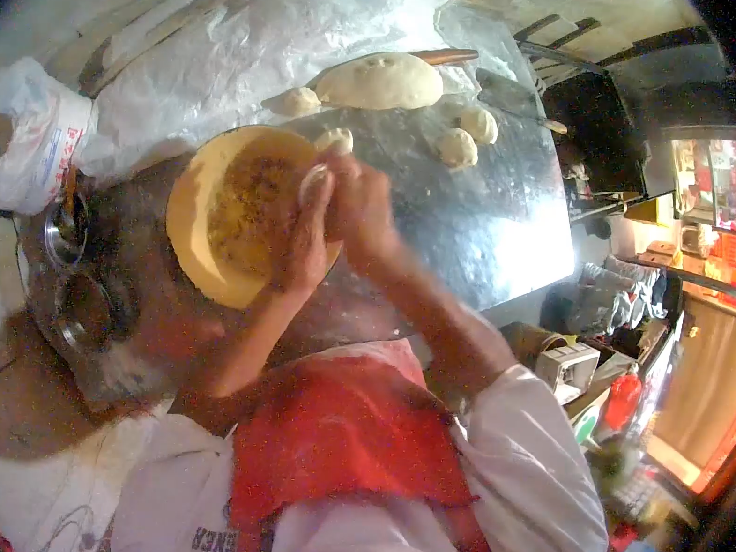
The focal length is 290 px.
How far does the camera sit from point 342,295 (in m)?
0.514

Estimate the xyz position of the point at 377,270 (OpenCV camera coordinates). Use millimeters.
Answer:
(9, -5, 278)

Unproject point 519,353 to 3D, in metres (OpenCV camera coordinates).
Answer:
(0.691, 0.344, 1.137)

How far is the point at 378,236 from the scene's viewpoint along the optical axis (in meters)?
0.270

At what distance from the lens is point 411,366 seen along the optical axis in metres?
0.513

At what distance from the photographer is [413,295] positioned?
28.3 cm

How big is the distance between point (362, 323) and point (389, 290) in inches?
10.26

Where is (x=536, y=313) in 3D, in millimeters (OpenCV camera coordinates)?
(949, 206, 1410)

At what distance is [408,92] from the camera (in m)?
0.438

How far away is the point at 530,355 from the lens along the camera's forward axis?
3.665 feet

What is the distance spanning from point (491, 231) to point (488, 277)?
100 millimetres

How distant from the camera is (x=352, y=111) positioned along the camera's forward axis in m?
0.481

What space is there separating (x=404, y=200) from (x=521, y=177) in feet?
0.970

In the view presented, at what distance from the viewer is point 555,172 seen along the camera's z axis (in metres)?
0.586

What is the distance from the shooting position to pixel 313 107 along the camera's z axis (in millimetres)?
438
